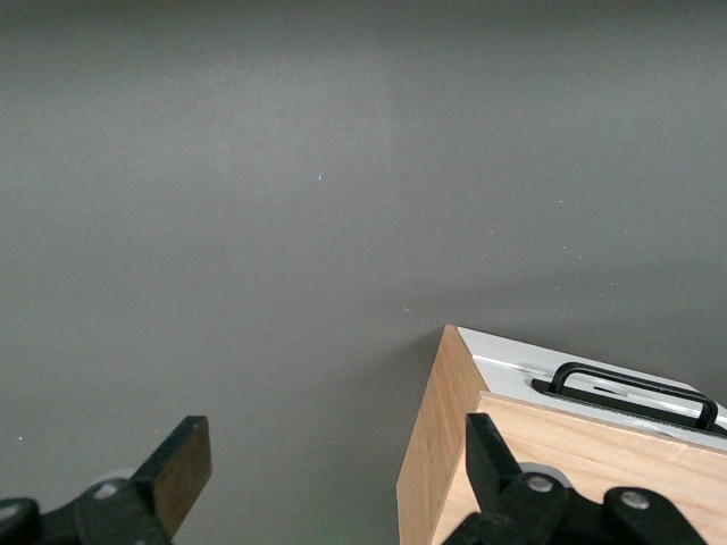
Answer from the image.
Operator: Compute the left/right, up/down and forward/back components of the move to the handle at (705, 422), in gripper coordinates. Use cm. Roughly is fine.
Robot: 34 cm right, 10 cm down, 25 cm forward
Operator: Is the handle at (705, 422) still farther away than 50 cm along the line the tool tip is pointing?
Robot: no
